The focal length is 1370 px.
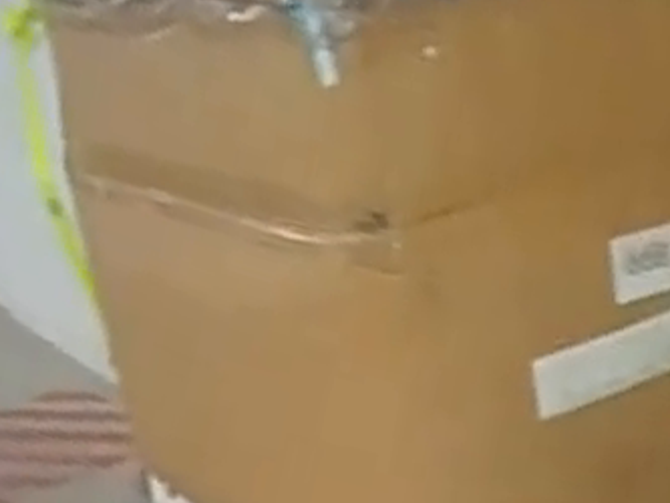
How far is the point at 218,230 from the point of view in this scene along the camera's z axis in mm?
1147

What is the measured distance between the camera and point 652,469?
101.8 cm

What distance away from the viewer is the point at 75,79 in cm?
137.8

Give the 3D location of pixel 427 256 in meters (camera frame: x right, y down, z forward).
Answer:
(0.066, 0.004, 0.966)

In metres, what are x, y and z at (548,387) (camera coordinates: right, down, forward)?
(0.156, 0.099, 0.986)

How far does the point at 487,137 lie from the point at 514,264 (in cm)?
9.3

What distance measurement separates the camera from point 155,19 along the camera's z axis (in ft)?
3.582

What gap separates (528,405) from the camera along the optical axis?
98.8 centimetres

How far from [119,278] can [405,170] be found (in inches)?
18.28

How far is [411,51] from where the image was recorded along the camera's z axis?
928 millimetres

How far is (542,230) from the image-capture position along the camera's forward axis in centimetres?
98.2

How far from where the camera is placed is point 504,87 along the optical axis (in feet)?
3.126

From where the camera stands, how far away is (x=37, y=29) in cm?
140.8

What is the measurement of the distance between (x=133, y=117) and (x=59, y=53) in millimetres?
144

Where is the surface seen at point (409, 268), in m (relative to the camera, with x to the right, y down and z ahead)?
(0.053, 0.013, 0.968)
